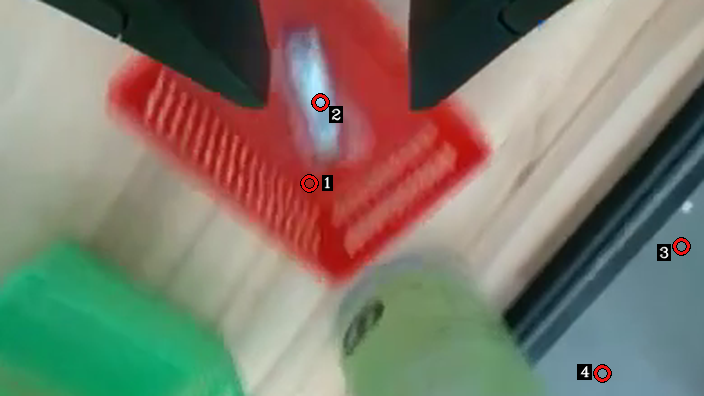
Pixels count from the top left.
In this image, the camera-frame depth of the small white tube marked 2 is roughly 314 mm.
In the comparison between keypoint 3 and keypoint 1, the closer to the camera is keypoint 1.
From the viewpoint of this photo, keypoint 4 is 1789 mm away.
